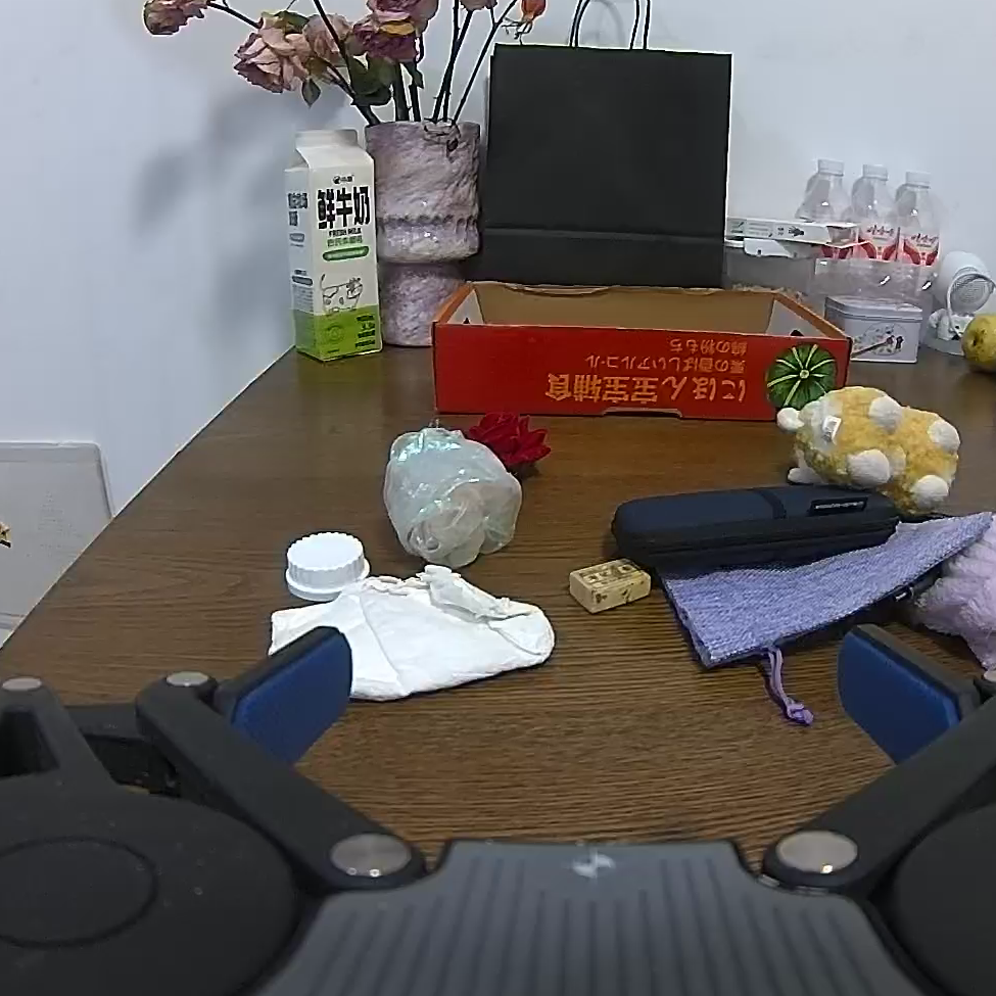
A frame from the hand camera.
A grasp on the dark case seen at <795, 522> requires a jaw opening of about 4cm.
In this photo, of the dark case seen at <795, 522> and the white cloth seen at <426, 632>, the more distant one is the dark case.
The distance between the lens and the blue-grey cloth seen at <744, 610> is 32cm.
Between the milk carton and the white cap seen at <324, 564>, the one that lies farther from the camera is the milk carton.
